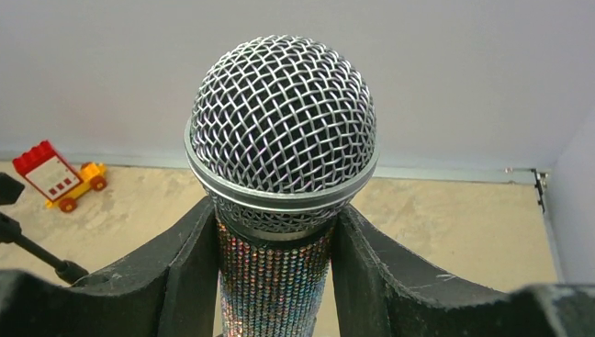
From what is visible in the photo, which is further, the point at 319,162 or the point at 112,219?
the point at 112,219

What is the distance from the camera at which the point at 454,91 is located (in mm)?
541

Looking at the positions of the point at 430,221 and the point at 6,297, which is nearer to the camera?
the point at 6,297

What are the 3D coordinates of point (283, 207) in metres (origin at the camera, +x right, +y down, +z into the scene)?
(-0.003, 0.009, 0.093)

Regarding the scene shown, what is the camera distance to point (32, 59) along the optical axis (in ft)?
1.995

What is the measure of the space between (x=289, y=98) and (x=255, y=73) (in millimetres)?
11

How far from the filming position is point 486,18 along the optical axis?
0.449 m

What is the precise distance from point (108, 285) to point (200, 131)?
42mm

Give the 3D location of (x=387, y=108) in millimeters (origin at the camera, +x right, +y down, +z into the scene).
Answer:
(131, -87, 586)

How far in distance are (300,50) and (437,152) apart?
0.594 metres

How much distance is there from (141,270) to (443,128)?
583 millimetres

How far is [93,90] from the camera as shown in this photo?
0.646 metres

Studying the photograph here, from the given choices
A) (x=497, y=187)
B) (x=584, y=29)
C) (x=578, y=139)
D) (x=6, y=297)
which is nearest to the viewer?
(x=6, y=297)

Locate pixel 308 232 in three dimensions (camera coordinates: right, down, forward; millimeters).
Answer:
(3, 17, 106)

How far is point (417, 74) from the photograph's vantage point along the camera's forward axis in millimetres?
528

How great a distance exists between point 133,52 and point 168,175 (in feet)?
0.794

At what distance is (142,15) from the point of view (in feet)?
1.676

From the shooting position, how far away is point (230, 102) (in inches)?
3.72

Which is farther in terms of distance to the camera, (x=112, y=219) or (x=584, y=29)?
(x=112, y=219)

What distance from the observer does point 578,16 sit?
0.432 m

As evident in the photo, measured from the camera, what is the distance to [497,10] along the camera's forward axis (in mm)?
439

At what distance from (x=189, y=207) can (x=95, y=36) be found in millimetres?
304

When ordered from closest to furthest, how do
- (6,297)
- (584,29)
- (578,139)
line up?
(6,297) → (584,29) → (578,139)
